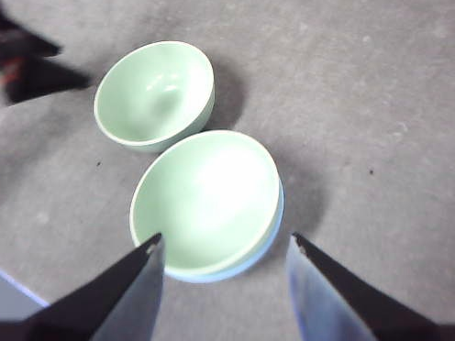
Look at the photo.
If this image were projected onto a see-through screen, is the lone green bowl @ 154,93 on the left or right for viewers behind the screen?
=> right
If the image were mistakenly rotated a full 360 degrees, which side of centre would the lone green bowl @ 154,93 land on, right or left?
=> left
